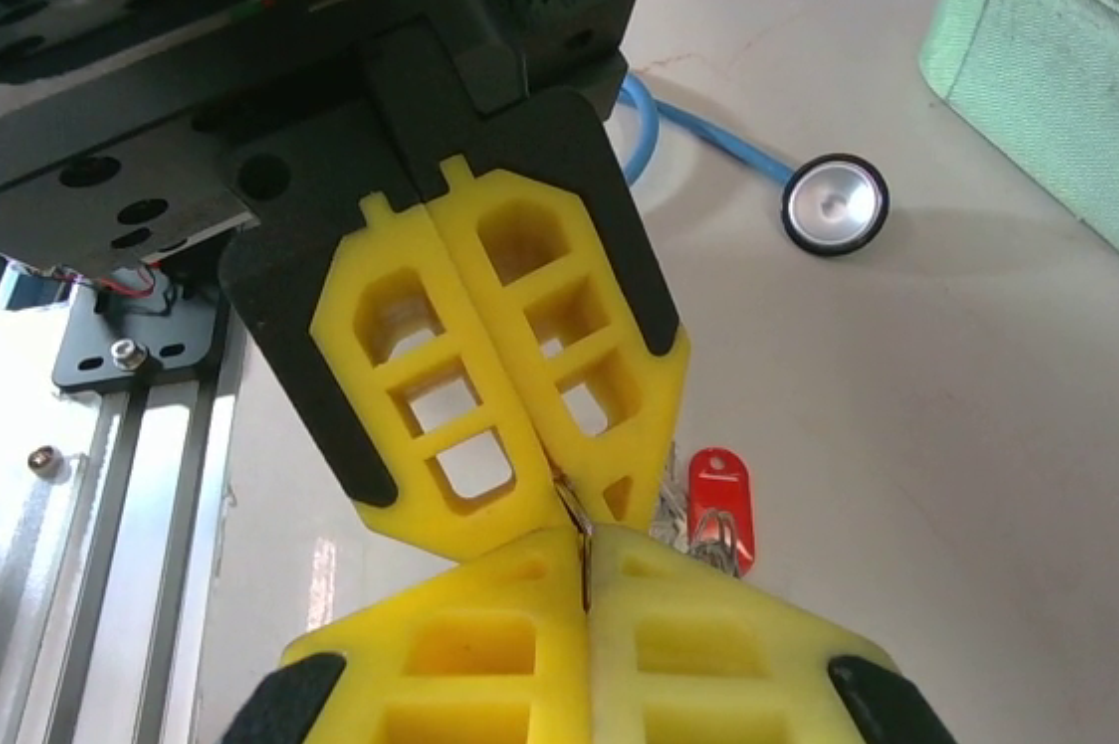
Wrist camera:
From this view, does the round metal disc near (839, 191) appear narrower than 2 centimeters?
No
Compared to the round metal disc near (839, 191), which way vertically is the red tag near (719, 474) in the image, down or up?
Down
